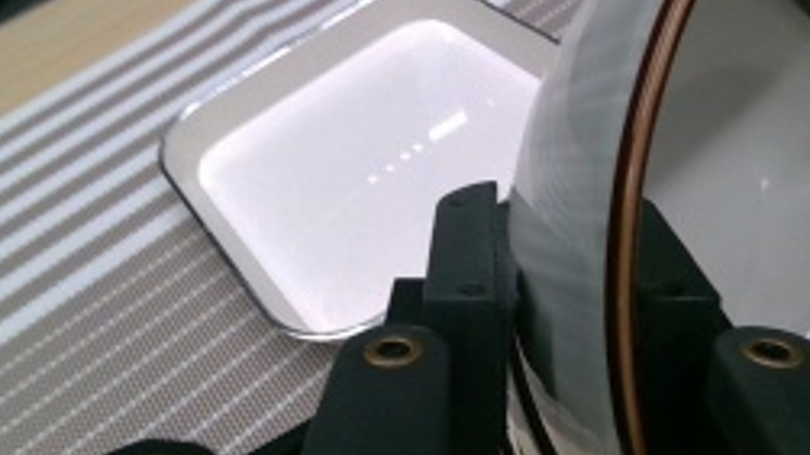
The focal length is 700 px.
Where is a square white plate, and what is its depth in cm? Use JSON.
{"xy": [317, 156], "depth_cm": 29.1}
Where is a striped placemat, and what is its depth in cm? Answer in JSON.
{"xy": [56, 333], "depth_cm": 25.9}
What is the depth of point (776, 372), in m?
0.064
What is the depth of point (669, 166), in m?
0.122
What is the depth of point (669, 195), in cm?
12.4
